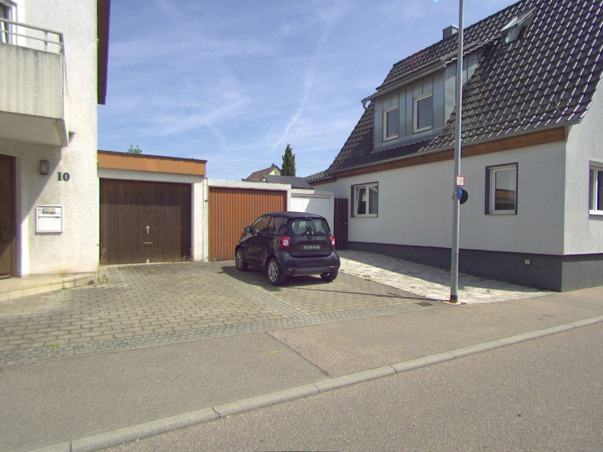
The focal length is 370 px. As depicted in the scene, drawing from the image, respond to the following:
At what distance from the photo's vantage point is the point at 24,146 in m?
6.87

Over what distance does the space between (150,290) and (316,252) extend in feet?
11.7

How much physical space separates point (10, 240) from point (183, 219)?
183 inches

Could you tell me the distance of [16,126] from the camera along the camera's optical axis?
5.94 m

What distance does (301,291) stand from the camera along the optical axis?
7459mm

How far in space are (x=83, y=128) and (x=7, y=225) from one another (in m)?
2.18

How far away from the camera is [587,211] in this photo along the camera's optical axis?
32.2 ft

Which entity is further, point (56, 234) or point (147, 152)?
point (147, 152)

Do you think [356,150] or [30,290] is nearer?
[30,290]

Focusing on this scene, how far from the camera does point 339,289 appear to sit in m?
7.67

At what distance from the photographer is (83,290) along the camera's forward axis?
646cm

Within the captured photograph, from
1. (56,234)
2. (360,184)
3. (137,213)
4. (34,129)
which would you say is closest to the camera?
(34,129)

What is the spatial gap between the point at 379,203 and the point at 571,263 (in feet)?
21.1

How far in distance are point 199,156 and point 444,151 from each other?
7.52 meters

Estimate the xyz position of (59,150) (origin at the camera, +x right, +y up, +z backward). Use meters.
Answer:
(-4.68, 1.40, -7.14)

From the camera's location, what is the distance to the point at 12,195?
22.2 ft

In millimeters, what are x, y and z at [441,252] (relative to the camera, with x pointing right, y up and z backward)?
(4531, -831, -12089)

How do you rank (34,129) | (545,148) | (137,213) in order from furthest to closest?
(137,213)
(545,148)
(34,129)

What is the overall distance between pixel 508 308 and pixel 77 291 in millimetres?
7617

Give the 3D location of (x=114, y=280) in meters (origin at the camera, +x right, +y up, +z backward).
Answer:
(-3.77, -1.05, -7.44)

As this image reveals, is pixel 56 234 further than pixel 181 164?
No

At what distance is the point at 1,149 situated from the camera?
6456 millimetres

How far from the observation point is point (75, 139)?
7.29 m
